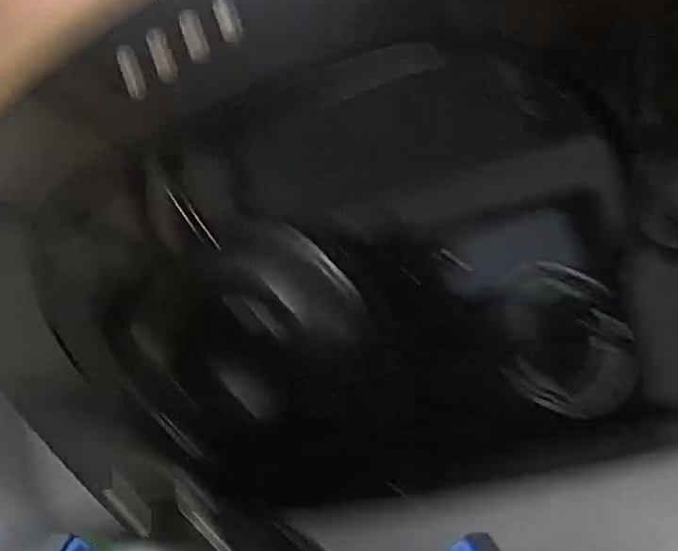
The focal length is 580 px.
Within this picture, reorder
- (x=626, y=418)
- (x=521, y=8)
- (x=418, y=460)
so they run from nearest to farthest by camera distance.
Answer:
1. (x=521, y=8)
2. (x=626, y=418)
3. (x=418, y=460)

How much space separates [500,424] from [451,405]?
0.06m

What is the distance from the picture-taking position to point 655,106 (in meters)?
0.41

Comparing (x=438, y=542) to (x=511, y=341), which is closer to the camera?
(x=511, y=341)

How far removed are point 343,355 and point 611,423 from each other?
30.0 cm

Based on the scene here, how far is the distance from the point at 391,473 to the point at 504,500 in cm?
15.0

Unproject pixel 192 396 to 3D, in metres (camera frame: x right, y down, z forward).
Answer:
(-0.180, 0.147, 0.685)

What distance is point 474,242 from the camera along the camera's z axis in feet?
1.74

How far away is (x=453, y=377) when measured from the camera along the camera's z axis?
59.4 centimetres

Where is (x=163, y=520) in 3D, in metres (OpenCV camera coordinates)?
(-0.151, 0.210, 0.453)

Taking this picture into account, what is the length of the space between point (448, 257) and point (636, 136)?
21.2 cm

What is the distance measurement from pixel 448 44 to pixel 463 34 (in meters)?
0.01

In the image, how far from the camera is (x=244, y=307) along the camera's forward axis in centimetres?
66.3

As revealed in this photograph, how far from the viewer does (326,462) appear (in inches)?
25.47

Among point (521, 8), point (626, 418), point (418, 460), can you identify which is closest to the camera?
point (521, 8)

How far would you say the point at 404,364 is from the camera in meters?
0.60

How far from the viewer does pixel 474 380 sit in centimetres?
58.9

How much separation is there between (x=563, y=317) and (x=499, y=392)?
0.364 feet

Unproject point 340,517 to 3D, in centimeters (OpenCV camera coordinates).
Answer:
(0.7, 31.1, 70.5)

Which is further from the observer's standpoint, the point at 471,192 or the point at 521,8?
the point at 471,192

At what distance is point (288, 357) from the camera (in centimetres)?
64.4

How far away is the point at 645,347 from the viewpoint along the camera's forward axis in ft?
1.71

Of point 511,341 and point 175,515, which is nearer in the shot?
point 175,515
